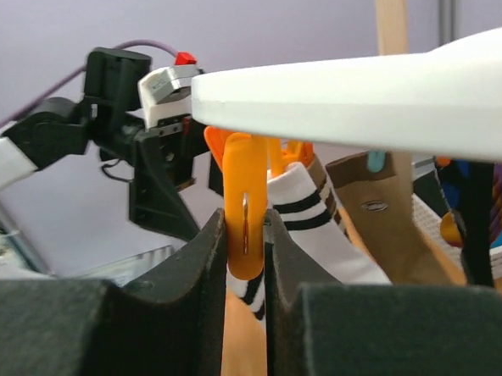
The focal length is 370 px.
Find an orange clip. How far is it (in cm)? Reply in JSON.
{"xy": [245, 147], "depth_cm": 12.0}
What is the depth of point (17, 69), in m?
0.680
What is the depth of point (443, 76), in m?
0.077
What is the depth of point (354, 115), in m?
0.087
